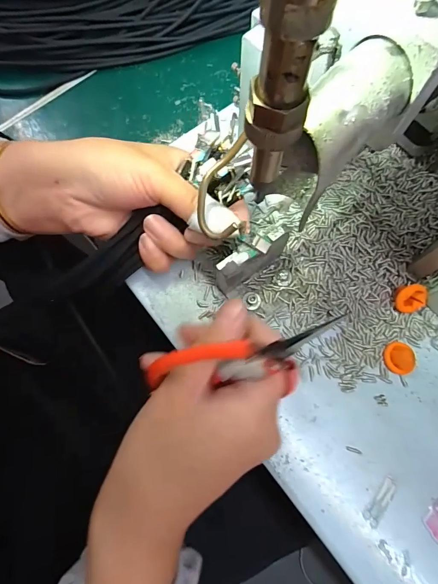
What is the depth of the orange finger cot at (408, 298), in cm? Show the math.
Edges: (394, 298), (427, 298)
Actual size ≈ 2.2 cm
Apparent size = 427 - 394 = 33 px
Focal length ≈ 340 px
Depth = focal length * actual size / apparent size = 340 * 2.2 / 33 = 22.7 cm
